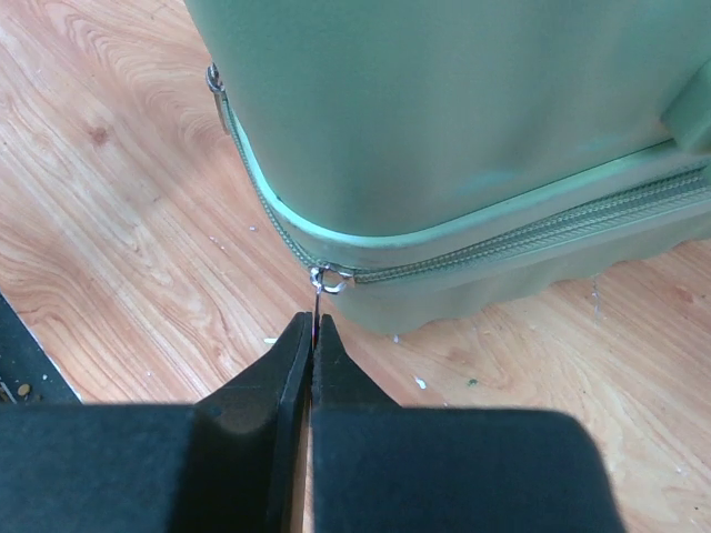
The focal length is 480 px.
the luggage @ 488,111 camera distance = 10.4 cm
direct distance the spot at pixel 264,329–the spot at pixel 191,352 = 4.4 cm
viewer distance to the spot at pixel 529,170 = 12.7 cm
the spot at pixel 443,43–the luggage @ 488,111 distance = 2.2 cm
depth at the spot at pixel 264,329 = 26.5 cm
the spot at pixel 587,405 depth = 23.5 cm
